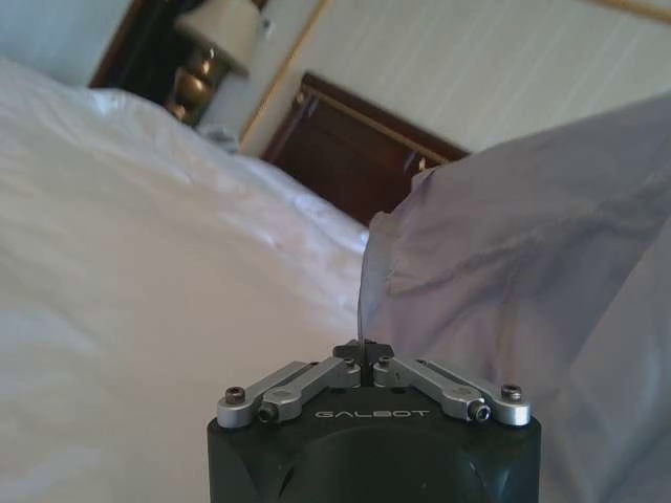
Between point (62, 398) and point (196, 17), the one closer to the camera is point (62, 398).
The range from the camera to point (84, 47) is 2.9 m.
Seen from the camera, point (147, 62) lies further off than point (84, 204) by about 2.7 m.
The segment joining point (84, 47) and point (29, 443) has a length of 3.5 m.
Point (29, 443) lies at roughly 0.2 m from the camera.
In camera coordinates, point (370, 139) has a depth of 2.0 m.
